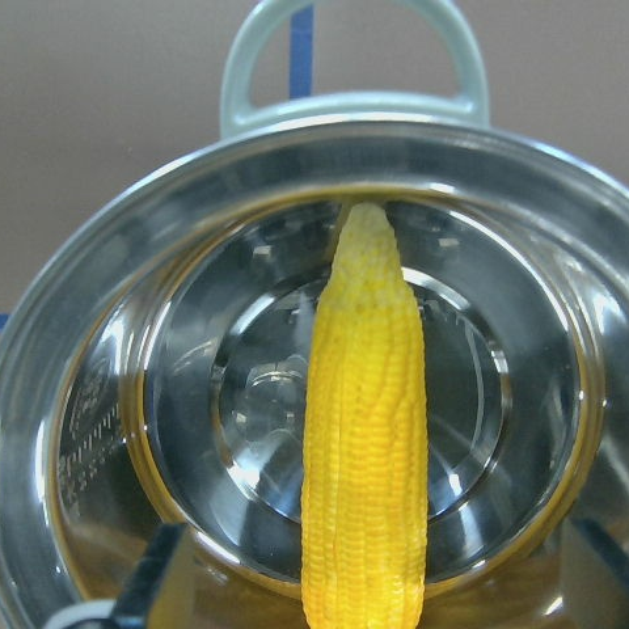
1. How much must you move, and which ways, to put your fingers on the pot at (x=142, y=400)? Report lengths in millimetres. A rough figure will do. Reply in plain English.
The displacement from the fingertips to the pot at (x=142, y=400) in the end-effector frame is 91 mm left, 11 mm up and 101 mm forward.
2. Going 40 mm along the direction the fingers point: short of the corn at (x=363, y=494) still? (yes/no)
yes
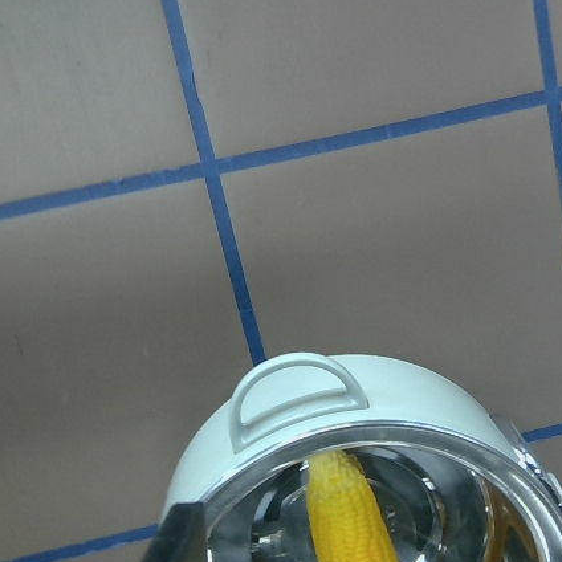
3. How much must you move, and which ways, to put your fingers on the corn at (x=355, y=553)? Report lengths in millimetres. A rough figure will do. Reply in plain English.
The displacement from the fingertips to the corn at (x=355, y=553) in the end-effector frame is 3 mm left, 117 mm down and 191 mm forward.
